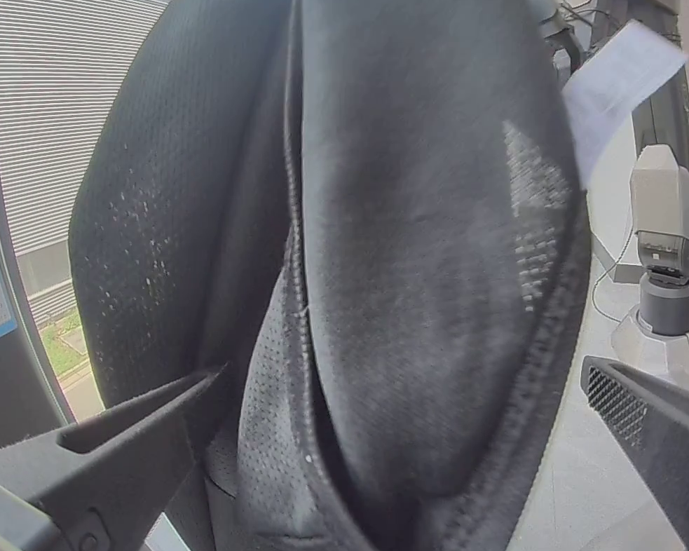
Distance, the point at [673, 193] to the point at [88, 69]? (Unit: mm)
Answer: Roughly 981 mm
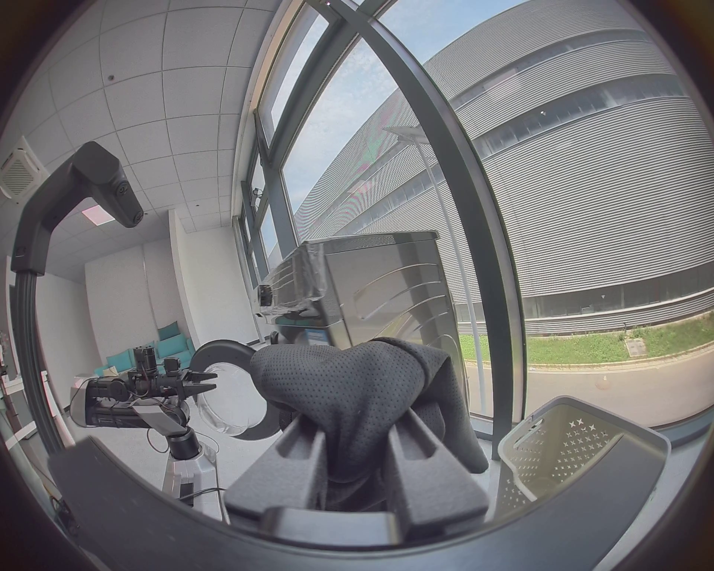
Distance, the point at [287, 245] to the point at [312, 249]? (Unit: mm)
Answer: Roughly 1550 mm
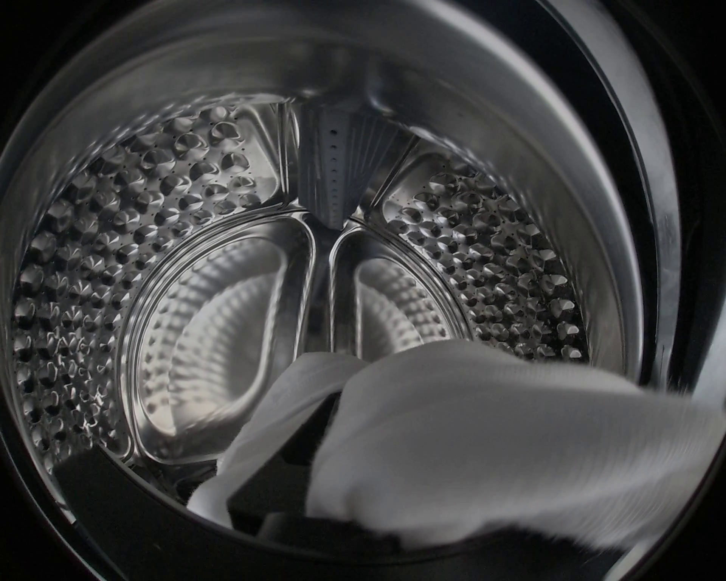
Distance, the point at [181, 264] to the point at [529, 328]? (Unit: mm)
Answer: Roughly 354 mm
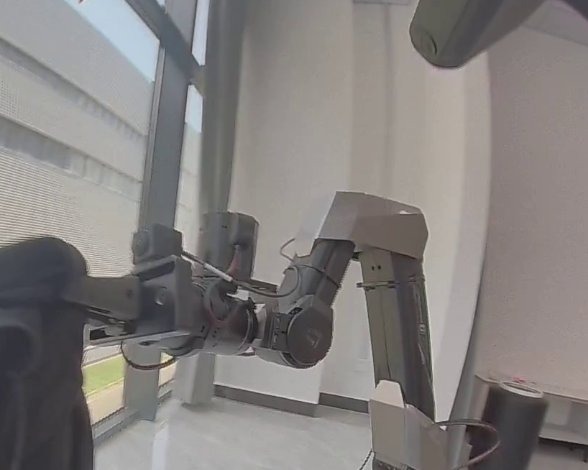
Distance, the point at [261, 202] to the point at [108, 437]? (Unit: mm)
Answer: Roughly 1619 mm
